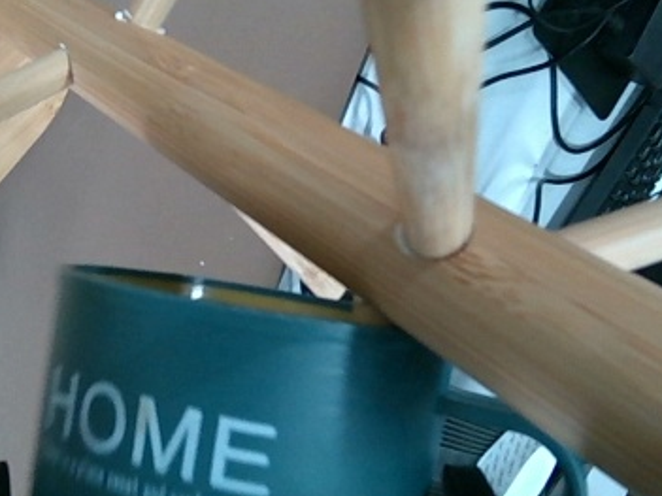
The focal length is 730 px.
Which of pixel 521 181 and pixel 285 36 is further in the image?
pixel 521 181

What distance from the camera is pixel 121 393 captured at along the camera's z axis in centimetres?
11.2

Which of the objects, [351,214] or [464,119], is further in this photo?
[351,214]

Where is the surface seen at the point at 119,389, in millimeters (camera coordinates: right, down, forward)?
(-33, 22, 112)

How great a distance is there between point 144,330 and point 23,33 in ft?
0.43

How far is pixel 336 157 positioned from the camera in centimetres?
12.5

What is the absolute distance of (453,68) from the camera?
63mm

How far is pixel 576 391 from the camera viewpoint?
9.4 centimetres

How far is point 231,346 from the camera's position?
10.9cm

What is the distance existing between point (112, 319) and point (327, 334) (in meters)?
0.03

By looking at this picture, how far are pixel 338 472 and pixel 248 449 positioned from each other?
0.048ft

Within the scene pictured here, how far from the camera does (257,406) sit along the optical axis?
0.358ft

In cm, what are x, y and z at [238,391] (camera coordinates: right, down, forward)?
(-1.4, 2.1, 10.9)

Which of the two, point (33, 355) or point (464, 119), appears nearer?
point (464, 119)

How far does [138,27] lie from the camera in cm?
17.7

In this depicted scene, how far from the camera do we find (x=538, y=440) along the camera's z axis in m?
0.12

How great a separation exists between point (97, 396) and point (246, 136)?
2.13 inches

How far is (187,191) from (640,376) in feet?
1.05

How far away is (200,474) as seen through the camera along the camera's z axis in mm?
109

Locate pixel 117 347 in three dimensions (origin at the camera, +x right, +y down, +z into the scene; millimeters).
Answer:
(-34, 16, 113)

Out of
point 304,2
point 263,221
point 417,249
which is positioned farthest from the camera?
point 304,2

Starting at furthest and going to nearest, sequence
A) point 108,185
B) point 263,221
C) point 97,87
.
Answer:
point 108,185 > point 97,87 > point 263,221
